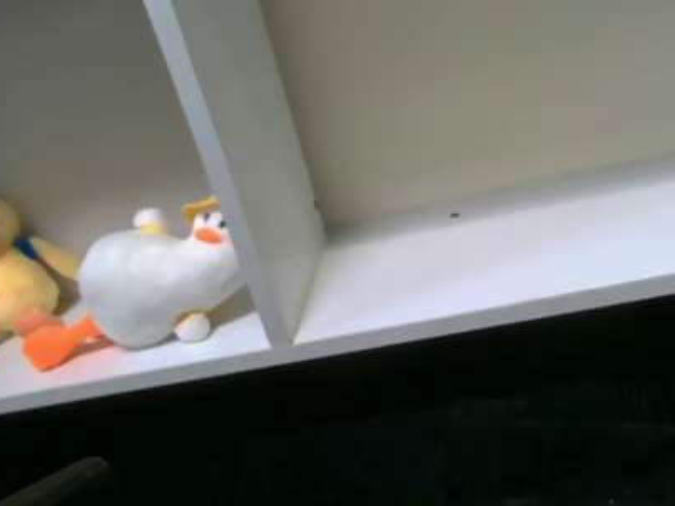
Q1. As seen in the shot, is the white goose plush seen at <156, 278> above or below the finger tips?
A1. above

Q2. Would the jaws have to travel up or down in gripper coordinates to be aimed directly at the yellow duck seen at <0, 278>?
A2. down

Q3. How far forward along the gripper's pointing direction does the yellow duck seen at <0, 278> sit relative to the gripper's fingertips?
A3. 30 centimetres

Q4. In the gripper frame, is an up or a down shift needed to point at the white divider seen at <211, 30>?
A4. up

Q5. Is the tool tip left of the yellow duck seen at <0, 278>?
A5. no

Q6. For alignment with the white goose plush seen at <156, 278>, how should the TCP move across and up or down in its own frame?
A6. left 14 centimetres and down 7 centimetres

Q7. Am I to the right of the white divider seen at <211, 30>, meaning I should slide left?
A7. yes

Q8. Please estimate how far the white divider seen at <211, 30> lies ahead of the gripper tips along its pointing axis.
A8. 24 centimetres

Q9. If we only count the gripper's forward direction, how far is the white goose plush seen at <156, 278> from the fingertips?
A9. 23 centimetres

